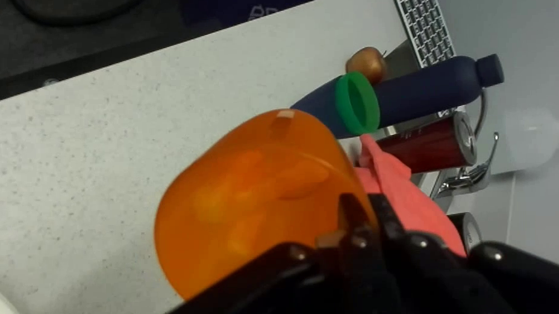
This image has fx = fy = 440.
Which of the chrome tap located at (468,181) and the silver keyboard located at (426,20) is the camera farther from? silver keyboard
Tell me how much more distant the spot at pixel (245,13) is than the spot at pixel (505,149). Report lengths in inches. Just the number. 9.1
How far is the spot at pixel (444,225) from the spot at pixel (536,68), in inches? Just the number. 38.2
which is nearer, the spot at pixel (444,225) or the spot at pixel (41,273) spot at pixel (41,273)
Find which of the spot at pixel (157,292) and the spot at pixel (536,68) lies farther from the camera. spot at pixel (536,68)
Please report the distance between the lens and the spot at pixel (399,58). Report lengths in inches. Just the number. 39.1
